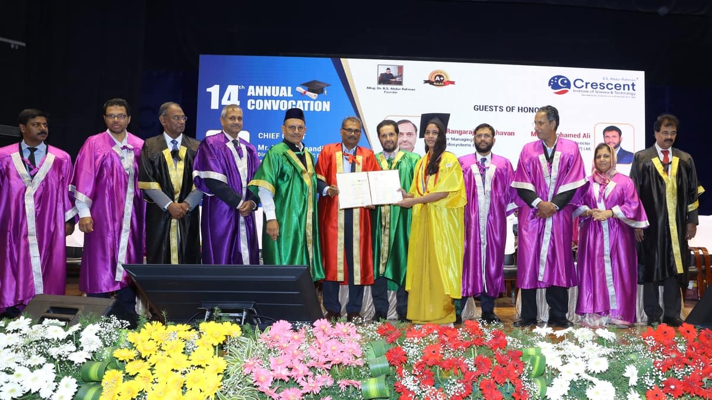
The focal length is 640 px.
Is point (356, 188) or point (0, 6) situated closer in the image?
point (356, 188)

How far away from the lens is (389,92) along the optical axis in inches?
298

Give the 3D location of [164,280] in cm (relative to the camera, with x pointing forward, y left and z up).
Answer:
(228, 68, -29)

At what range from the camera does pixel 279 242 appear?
17.1 feet

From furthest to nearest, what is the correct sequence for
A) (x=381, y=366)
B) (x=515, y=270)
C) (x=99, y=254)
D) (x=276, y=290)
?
(x=515, y=270), (x=99, y=254), (x=276, y=290), (x=381, y=366)

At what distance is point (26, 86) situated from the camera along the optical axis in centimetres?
755

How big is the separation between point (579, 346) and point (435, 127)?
343cm

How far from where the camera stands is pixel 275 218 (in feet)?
16.6

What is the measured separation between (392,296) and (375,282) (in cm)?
45

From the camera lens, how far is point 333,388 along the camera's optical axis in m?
1.97

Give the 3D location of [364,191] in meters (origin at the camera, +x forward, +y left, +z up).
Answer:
(5.20, -0.07, 0.07)

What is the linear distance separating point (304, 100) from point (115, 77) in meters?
2.23

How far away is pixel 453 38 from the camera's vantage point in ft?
26.1

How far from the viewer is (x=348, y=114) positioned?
298 inches

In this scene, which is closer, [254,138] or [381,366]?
[381,366]

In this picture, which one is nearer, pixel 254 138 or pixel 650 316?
pixel 650 316

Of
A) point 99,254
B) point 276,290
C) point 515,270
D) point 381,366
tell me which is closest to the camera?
point 381,366

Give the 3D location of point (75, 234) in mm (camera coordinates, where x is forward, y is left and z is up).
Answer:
(7891, 3465, -425)

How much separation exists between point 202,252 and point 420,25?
14.1 ft

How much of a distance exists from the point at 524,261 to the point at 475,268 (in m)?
0.42

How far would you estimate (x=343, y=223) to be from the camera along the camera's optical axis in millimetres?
5551

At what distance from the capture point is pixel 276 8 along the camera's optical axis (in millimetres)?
7805

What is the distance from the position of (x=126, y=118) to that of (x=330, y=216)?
6.11 feet
